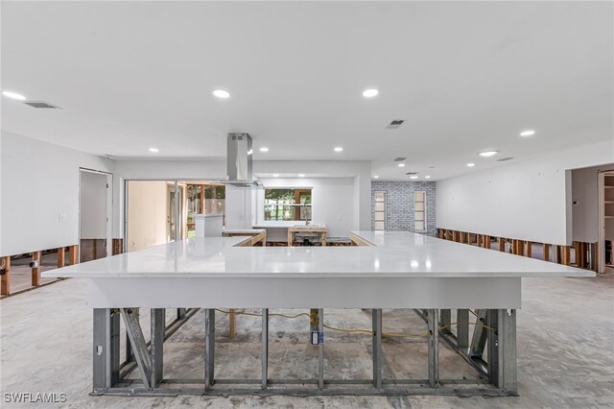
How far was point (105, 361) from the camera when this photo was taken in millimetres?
2035

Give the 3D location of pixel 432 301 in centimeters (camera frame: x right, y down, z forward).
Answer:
(84, 65, 194)

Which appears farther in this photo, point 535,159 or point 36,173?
point 535,159

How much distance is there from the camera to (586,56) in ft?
6.89

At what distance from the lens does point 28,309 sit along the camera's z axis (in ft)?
12.0

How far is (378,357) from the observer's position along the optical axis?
2.08 metres

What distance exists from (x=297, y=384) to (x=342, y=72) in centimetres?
243

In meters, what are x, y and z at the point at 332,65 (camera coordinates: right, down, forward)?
(0.20, -1.07, 2.24)

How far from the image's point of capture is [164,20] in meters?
1.69

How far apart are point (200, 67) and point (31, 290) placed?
4.81 m

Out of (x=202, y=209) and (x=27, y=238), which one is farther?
(x=202, y=209)

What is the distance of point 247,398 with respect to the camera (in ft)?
6.52

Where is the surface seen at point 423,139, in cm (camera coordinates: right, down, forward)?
(188, -105, 469)

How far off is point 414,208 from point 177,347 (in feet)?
34.5

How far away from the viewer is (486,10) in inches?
63.6

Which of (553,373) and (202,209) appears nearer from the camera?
(553,373)

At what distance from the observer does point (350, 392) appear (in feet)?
6.69

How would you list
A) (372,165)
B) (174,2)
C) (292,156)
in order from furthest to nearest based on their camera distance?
(372,165)
(292,156)
(174,2)

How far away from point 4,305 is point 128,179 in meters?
3.52

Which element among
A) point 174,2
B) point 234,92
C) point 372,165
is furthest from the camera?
point 372,165

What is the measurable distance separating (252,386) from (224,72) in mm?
2427

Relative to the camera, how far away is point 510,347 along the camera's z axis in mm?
2021

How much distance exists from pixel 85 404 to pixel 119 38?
7.84 ft
